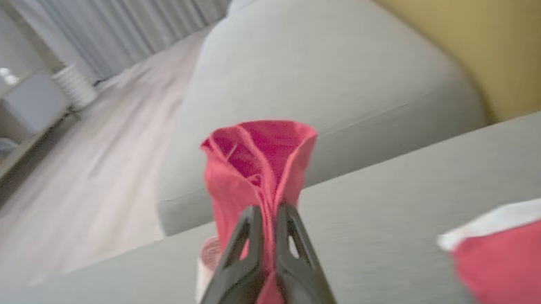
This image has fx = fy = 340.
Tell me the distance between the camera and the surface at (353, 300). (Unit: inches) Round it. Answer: 9
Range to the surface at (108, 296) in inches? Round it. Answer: 14
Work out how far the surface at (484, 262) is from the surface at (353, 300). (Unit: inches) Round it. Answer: 4
